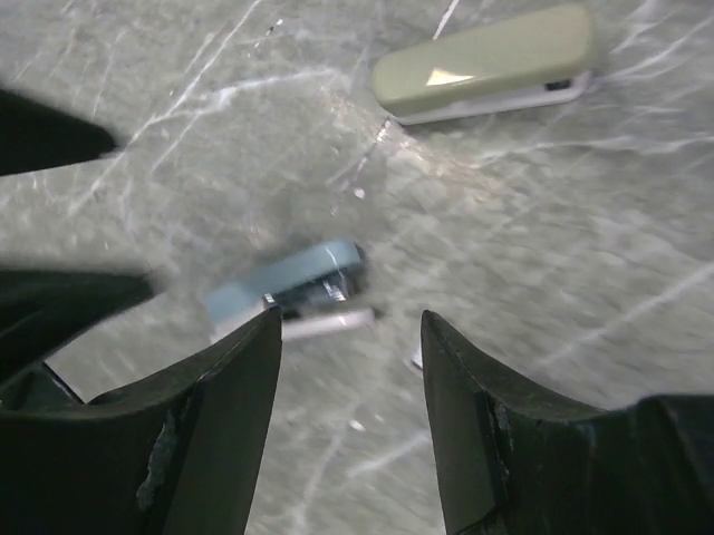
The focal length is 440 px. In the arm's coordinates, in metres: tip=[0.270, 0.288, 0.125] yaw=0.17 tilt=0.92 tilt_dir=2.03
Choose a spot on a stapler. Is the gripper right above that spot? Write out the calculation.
Stapler: at (285, 288)
Where the gripper would land: (427, 295)
Error right in the picture ≈ -0.075 m
Error up in the picture ≈ 0.004 m
Picture right, in the arm's axes = (cos(yaw), sin(yaw)) = (cos(0.17), sin(0.17)) = (0.986, 0.169)
Picture up, in the arm's axes = (-sin(yaw), cos(yaw)) = (-0.169, 0.986)
Move = error right × picture right + error up × picture up = -0.075 × (0.986, 0.169) + 0.004 × (-0.169, 0.986) = (-0.075, -0.009) m
New position = tip + move = (0.270, 0.288) + (-0.075, -0.009) = (0.195, 0.279) m
Length of the move = √((-0.075)² + (-0.009)²) = 0.076 m
Lined up (within 0.02 m)? 0.076 ≥ 0.02, so no
